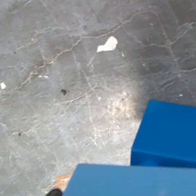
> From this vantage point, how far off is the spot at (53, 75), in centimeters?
The spot at (53, 75) sits about 15.1 cm away.
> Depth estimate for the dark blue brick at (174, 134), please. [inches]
I'd say 4.6 in.
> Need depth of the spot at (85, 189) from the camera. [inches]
The depth is 3.8 in.
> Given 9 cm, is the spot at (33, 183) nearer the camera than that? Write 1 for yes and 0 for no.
0
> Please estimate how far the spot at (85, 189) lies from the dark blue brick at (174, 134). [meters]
Just about 0.042 m.
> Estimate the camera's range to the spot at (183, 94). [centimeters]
13.0 cm from the camera.
